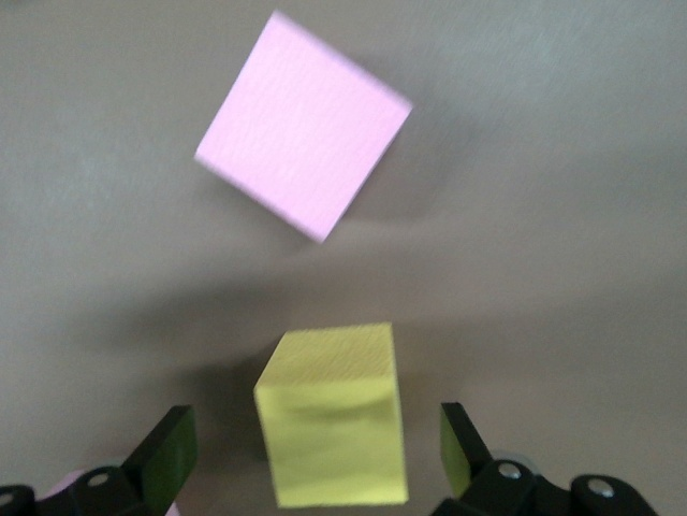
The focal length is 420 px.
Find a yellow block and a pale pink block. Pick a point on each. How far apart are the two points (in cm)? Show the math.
Yellow block: pixel (327, 384), depth ≈ 16.4 cm
Pale pink block: pixel (304, 126), depth ≈ 15.0 cm
Difference across the image ≈ 9.8 cm
Depth difference = 16.4 − 15.0 = 1.4 cm
Total distance = √(difference across the image² + depth difference²) = √(9.8² + 1.4²) = 9.9 cm
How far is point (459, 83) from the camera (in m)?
0.20
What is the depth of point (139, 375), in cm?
24.9
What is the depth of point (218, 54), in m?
0.21
